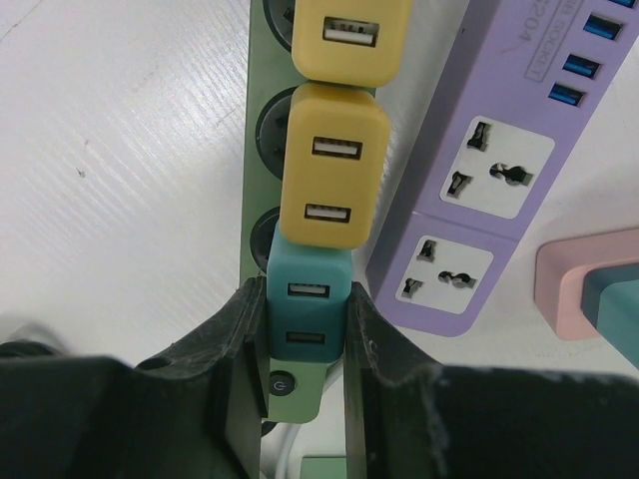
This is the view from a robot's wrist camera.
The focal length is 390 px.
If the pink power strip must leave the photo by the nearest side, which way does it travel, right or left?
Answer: right
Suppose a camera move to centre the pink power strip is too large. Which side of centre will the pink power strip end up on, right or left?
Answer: left
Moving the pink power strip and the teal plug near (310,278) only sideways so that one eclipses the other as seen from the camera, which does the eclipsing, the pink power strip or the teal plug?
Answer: the teal plug
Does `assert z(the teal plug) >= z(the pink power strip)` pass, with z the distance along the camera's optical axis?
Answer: no
